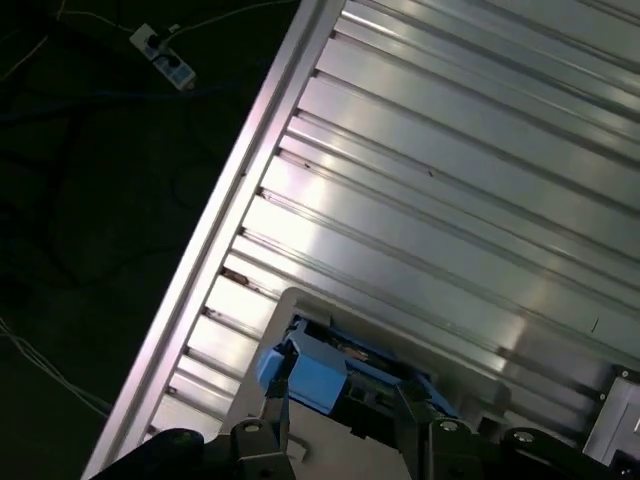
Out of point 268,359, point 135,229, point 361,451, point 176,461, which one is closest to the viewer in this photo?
point 176,461

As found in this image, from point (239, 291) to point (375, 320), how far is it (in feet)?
0.411

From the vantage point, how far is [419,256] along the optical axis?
0.354m

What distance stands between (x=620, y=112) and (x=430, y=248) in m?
0.208

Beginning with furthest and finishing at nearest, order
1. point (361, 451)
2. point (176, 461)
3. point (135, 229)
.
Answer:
point (135, 229) → point (361, 451) → point (176, 461)

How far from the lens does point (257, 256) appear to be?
36.2 centimetres

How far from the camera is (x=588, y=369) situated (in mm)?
342

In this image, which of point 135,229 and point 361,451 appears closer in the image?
point 361,451

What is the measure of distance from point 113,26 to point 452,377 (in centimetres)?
141.9

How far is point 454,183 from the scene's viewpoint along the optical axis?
1.165 feet

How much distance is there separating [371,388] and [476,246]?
200 millimetres

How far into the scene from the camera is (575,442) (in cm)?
34.1

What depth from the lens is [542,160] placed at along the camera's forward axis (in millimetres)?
351

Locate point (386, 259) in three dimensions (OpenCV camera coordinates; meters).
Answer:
(0.061, 0.012, 0.356)

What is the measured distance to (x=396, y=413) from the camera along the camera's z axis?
152 millimetres

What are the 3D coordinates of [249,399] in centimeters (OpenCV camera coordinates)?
(-6.0, 13.5, 34.7)

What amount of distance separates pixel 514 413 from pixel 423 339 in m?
0.102

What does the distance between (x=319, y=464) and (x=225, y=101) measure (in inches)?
44.00

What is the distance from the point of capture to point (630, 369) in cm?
33.7

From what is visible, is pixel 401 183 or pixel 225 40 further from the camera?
pixel 225 40

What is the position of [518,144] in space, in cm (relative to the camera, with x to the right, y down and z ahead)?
(18.0, -9.1, 35.3)

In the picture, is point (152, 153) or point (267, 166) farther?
point (152, 153)

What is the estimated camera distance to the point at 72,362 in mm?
1222
